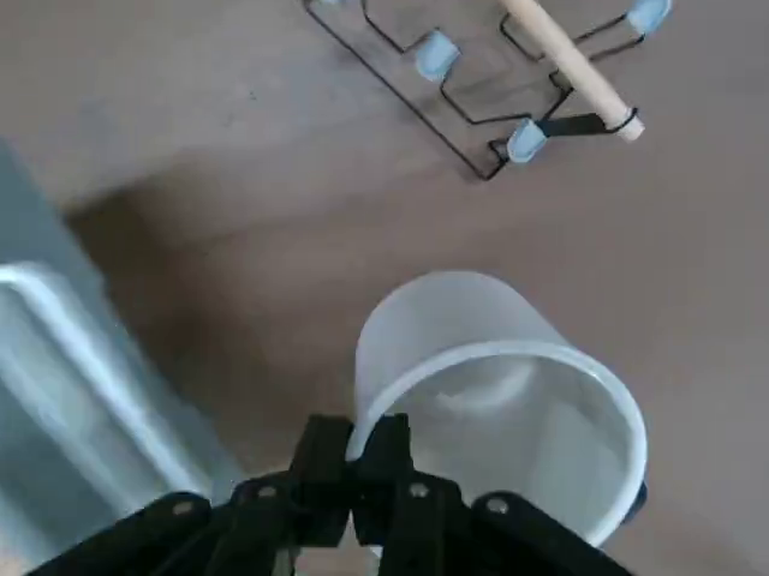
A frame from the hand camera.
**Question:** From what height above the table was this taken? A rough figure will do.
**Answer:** It's 18 in up.

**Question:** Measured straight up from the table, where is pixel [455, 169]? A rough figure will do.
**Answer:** Its height is 0 in.

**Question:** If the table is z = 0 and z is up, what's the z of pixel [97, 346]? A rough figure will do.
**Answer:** It's 10 in up.

